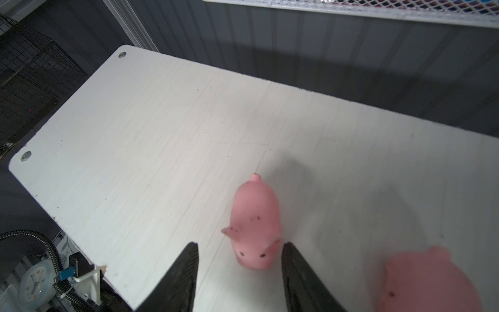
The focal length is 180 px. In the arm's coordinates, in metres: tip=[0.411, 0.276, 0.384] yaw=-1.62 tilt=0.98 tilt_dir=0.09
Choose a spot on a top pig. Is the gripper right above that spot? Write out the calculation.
Top pig: at (253, 216)
Where the gripper would land: (238, 252)
Gap right in the picture: about 0.009 m
Gap up in the picture: about 0.016 m
Picture right, in the arm's axes = (cos(yaw), sin(yaw)) = (cos(-1.62), sin(-1.62)) = (-0.049, -0.999)
Picture up, in the arm's axes = (-sin(yaw), cos(yaw)) = (0.999, -0.049)
Move = gap right * picture right + gap up * picture up = 0.009 * (-0.049, -0.999) + 0.016 * (0.999, -0.049) = (0.016, -0.010) m
Goal = tip + move = (0.411, 0.276) + (0.016, -0.010) = (0.427, 0.266) m
Distance to move = sqrt(0.016^2 + (-0.010)^2) = 0.019 m
Lined up (within 0.02 m)? 0.019 < 0.02, so yes
